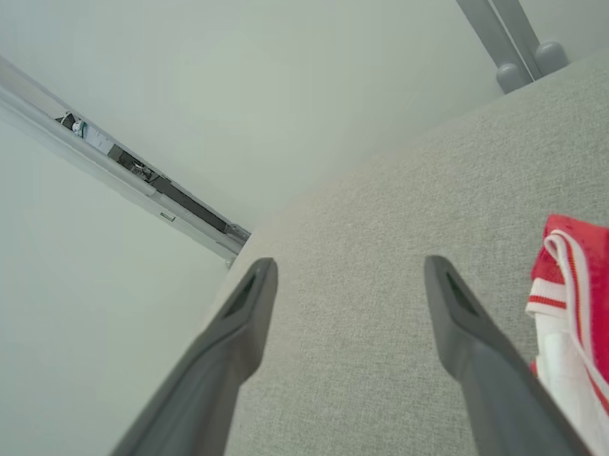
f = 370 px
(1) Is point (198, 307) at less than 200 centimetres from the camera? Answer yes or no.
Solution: Yes
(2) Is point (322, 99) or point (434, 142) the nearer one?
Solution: Point (434, 142)
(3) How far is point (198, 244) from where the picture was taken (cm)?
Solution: 109.8 centimetres
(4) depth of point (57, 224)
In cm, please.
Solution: 93.5 centimetres
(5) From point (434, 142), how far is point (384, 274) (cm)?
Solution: 17.9 centimetres
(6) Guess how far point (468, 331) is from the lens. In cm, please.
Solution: 7.5 centimetres
